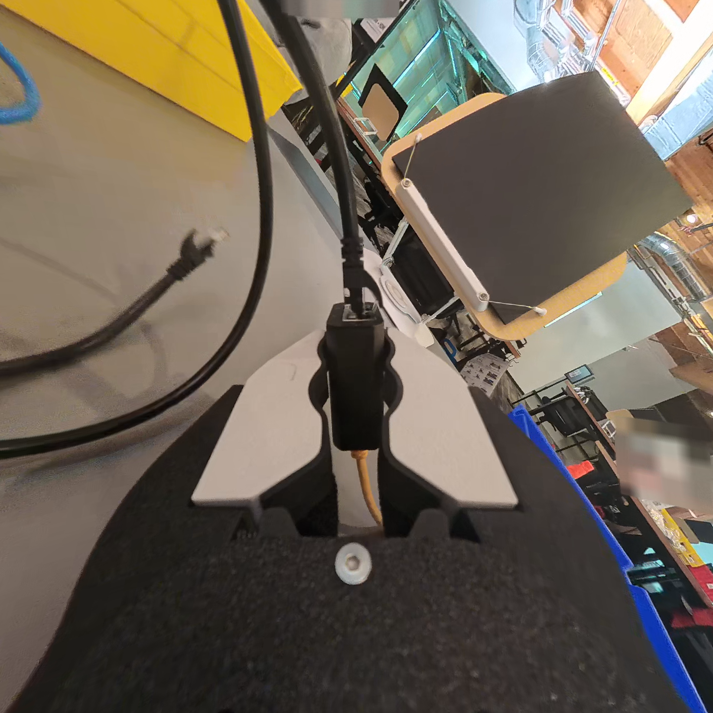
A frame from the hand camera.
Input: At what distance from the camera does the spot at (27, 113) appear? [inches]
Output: Approx. 5.7in.
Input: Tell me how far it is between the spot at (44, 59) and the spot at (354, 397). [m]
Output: Approx. 0.331m.
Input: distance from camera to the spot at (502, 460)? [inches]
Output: Approx. 2.8in.
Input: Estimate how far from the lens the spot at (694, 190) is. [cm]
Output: Approx. 363.1cm.
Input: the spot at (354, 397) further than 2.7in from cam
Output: Yes.
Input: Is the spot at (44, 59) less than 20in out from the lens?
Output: Yes.
